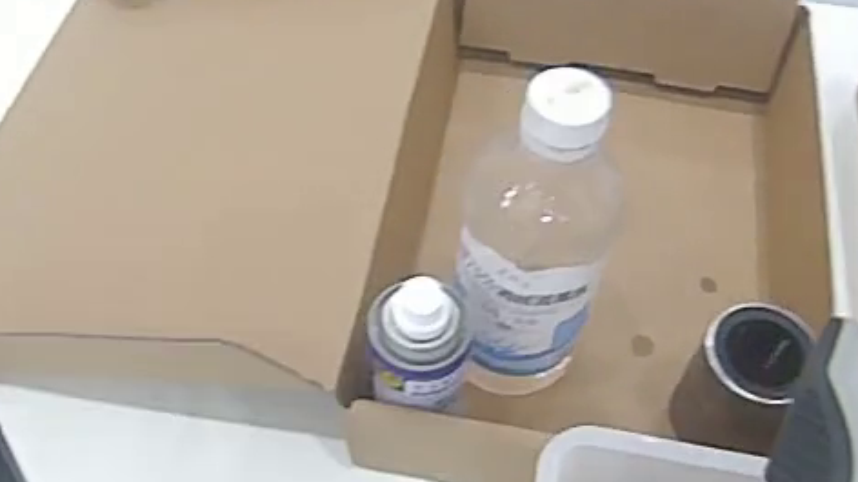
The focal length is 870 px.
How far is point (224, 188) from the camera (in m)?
0.47
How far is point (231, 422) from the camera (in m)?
0.44
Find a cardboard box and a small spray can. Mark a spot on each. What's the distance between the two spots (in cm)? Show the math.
Cardboard box: pixel (220, 160), depth ≈ 48.2 cm
Small spray can: pixel (415, 321), depth ≈ 34.8 cm
Difference in the image plane ≈ 13.0 cm
Depth difference = 48.2 - 34.8 = 13.4 cm
Distance = √(difference in the image plane² + depth difference²) = √(13.0² + 13.4²) = 18.7 cm
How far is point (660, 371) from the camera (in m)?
0.45
